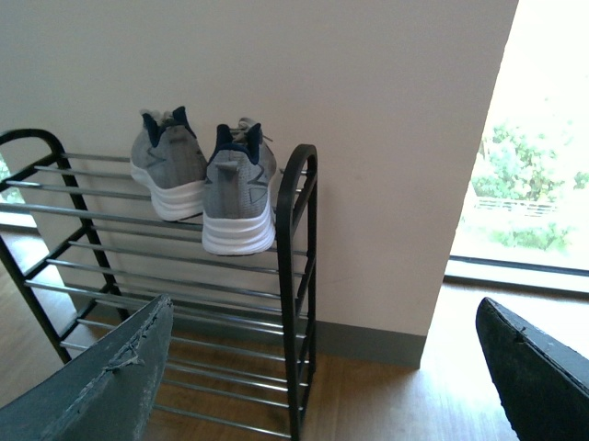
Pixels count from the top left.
**Looking at this photo, what's the depth of point (559, 322)?**
around 38.0 inches

**How far back from point (486, 16) is point (324, 101) along the optical axis?**
around 3.5 inches

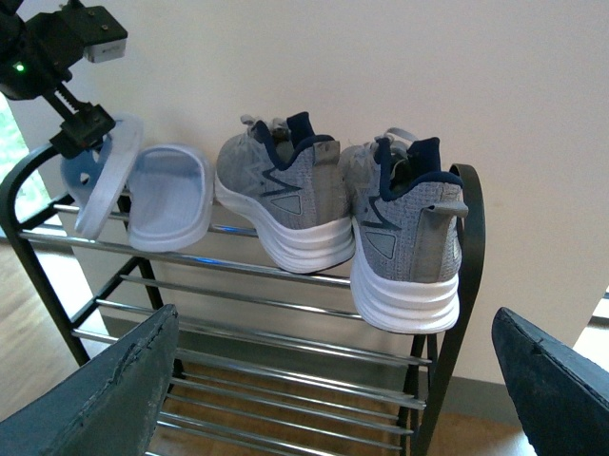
**Looking at this photo, what's the depth of point (77, 430)?**
around 2.4 inches

**How far back from point (362, 246) is point (42, 376) along the optical axis?**
around 22.3 inches

